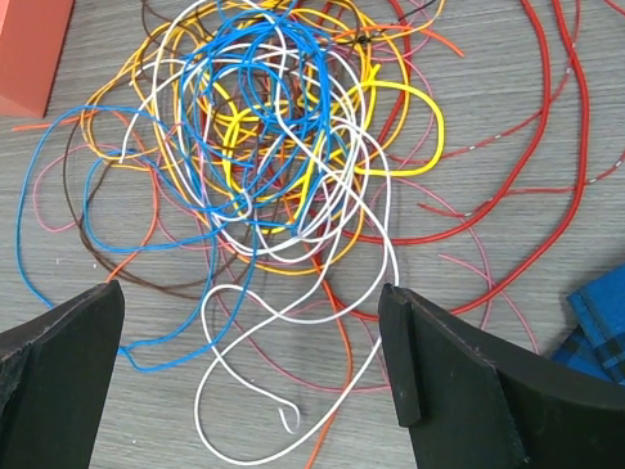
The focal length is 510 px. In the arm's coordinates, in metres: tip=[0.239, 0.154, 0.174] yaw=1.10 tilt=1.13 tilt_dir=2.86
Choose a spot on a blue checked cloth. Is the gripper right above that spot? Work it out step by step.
Blue checked cloth: at (620, 342)
Where the gripper would land: (356, 325)
Gap right in the picture ≈ 0.125 m
Gap up in the picture ≈ -0.010 m
Picture right, in the arm's axes = (cos(yaw), sin(yaw)) = (cos(1.10), sin(1.10)) = (0.454, 0.891)
Picture up, in the arm's axes = (-sin(yaw), cos(yaw)) = (-0.891, 0.454)
Move = gap right × picture right + gap up × picture up = 0.125 × (0.454, 0.891) + (-0.010) × (-0.891, 0.454) = (0.066, 0.107) m
New position = tip + move = (0.239, 0.154) + (0.066, 0.107) = (0.305, 0.261) m
Length of the move = √(0.066² + 0.107²) = 0.126 m
Lined up (within 0.02 m)? 0.126 ≥ 0.02, so no
